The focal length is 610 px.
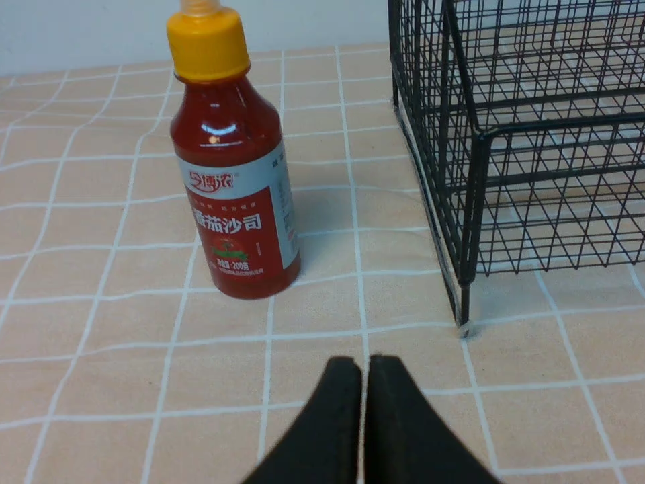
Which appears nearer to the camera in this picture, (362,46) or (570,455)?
(570,455)

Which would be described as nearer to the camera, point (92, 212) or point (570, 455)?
point (570, 455)

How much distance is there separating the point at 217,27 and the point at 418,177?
188 mm

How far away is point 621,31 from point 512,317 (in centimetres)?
38.2

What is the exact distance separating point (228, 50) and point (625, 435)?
227mm

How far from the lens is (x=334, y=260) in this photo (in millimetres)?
341

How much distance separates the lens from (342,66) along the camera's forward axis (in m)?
0.532

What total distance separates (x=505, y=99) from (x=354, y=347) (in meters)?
0.269

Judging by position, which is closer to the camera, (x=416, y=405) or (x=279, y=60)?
(x=416, y=405)

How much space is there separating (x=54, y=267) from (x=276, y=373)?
0.155 metres

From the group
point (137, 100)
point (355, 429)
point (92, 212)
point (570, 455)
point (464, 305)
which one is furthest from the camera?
point (137, 100)

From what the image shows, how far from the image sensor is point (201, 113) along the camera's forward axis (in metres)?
0.260

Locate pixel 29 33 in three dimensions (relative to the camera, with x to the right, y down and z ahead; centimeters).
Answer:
(-25.6, -18.2, 54.8)

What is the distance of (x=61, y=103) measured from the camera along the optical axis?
20.29 inches

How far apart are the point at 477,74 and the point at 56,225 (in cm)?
33.8

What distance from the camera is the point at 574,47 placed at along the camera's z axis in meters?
0.502

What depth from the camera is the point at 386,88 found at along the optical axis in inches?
19.53

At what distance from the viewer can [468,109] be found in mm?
226

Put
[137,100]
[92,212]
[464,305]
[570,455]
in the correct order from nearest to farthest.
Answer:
1. [570,455]
2. [464,305]
3. [92,212]
4. [137,100]

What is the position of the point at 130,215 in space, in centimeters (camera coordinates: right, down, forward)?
(-11.8, -1.6, 38.2)

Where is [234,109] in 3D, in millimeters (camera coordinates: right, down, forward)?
(-37, -56, 261)

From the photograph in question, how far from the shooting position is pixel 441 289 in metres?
0.318

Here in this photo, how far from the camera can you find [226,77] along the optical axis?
0.253 meters
